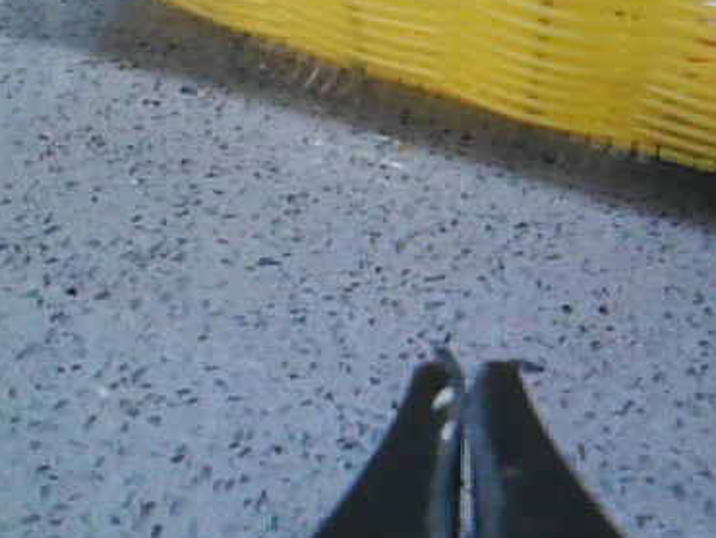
For this image, determine the depth of pixel (x=297, y=138). Measure in inches. Reply in plain English.
From the lens, pixel (x=297, y=138) is about 8.9 inches away.
Need the farther of pixel (x=660, y=403) and pixel (x=362, y=165) from the camera. Reply in plain English.
Seen from the camera, of pixel (x=660, y=403) and pixel (x=362, y=165) the further one is pixel (x=362, y=165).
camera to pixel (x=581, y=316) distance pls
Measure in inches. Reply in plain English.
The camera sees pixel (x=581, y=316) at a depth of 7.4 inches.
